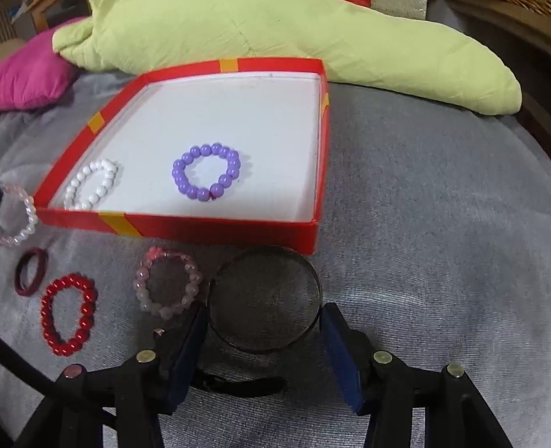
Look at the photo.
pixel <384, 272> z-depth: 0.143 m
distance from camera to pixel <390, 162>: 0.204 m
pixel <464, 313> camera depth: 0.123 m
